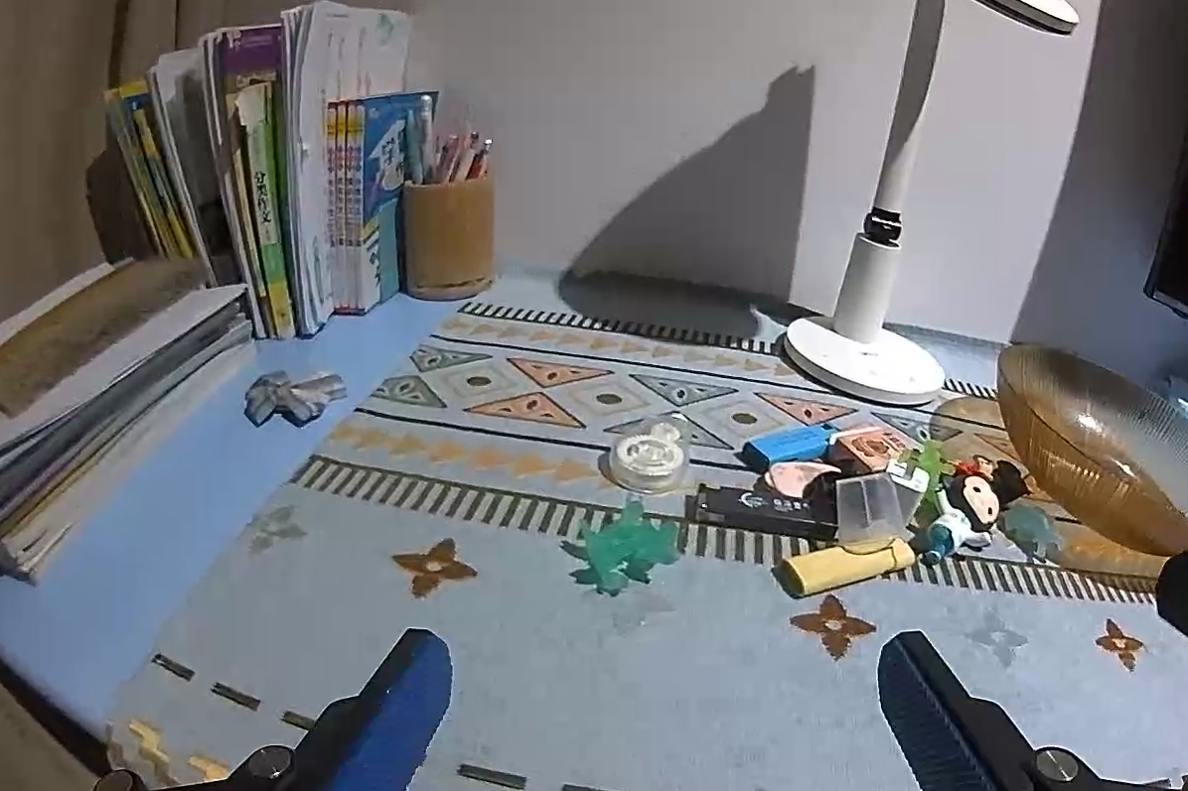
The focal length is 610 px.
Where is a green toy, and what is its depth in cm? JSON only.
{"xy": [622, 549], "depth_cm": 29.8}
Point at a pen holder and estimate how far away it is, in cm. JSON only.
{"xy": [447, 234], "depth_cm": 53.0}
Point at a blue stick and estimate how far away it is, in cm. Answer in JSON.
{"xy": [789, 444], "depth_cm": 39.7}
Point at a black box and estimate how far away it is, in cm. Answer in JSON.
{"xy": [765, 508], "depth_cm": 33.8}
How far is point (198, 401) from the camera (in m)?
0.36
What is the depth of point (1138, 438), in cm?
47.3
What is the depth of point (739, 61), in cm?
48.6
